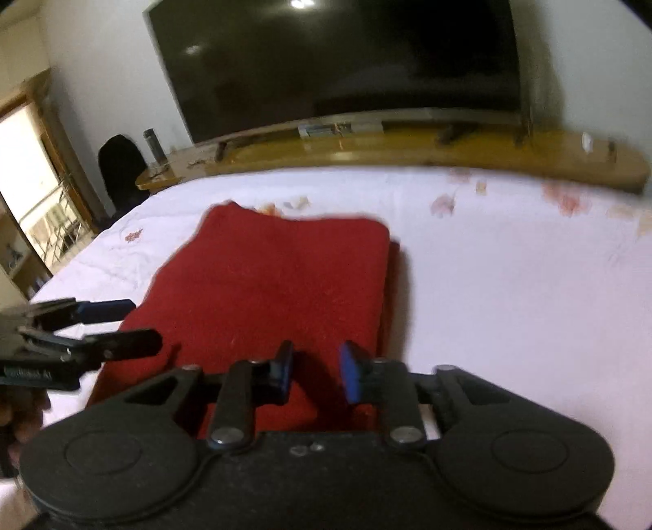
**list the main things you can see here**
There's a folded red cloth on a white floral sheet, black grippers, a big TV on a wooden surface, a black chair and an open doorway.

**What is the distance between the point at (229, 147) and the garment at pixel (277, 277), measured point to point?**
106.0 cm.

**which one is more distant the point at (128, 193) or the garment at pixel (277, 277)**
The point at (128, 193).

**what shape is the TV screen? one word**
Rectangular

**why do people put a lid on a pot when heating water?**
The lid traps heat and steam so the water boils faster.

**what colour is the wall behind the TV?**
The wall is white.

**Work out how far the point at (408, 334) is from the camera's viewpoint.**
22.2 cm.

